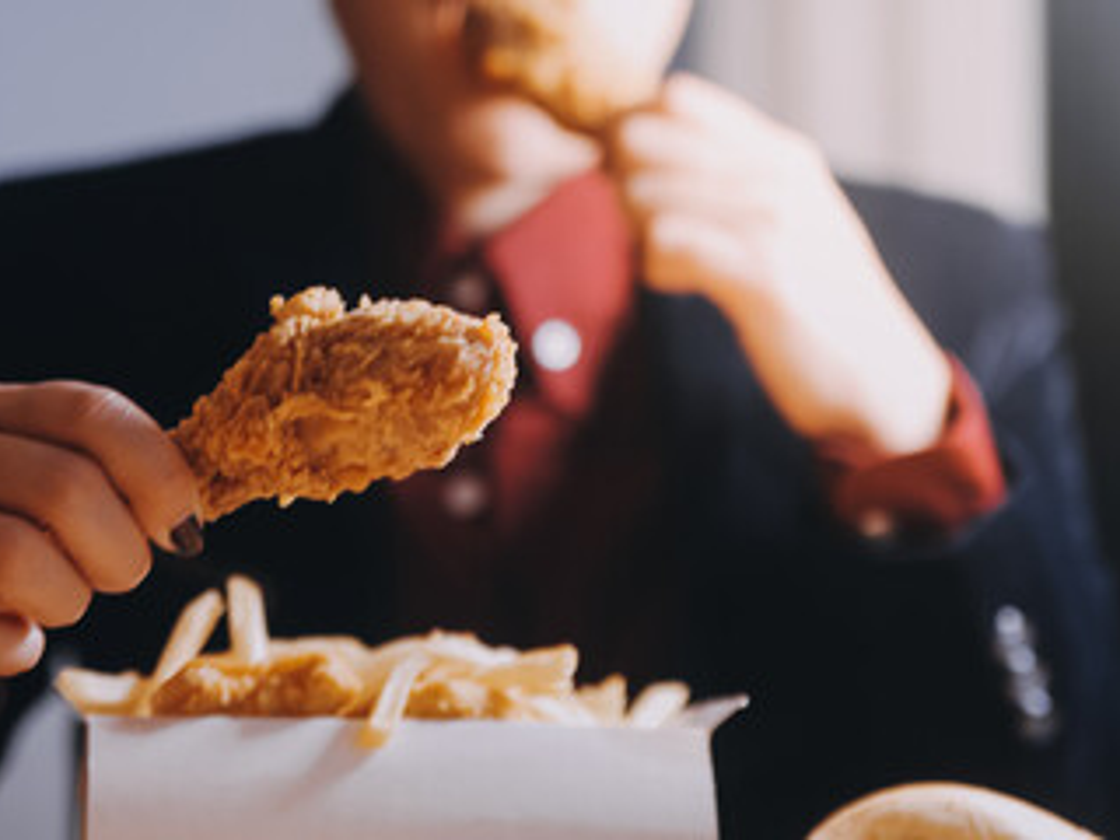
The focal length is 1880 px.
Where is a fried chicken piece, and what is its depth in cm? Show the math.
Pixel: (344, 400)
Edge pixels: (183, 453), (512, 341)
Size in pixels = √((512 − 183)² + (453 − 341)²) = 348 px
Actual size ≈ 9.0 cm
Depth = focal length × actual size / size in pixels = 1880 × 9.0 / 348 = 48.6 cm
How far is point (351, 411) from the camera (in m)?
0.48
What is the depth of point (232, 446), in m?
0.49
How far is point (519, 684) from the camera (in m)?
0.50
